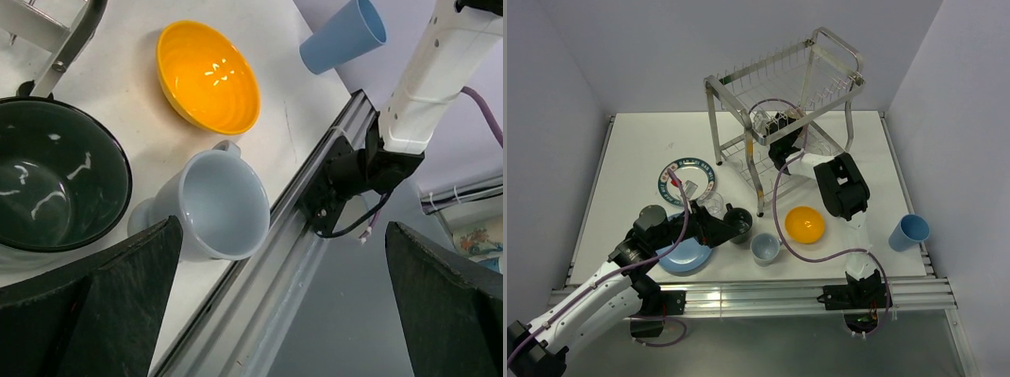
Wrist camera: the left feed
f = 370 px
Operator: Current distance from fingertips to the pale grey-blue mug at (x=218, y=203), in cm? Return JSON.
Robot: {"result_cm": 18.8}
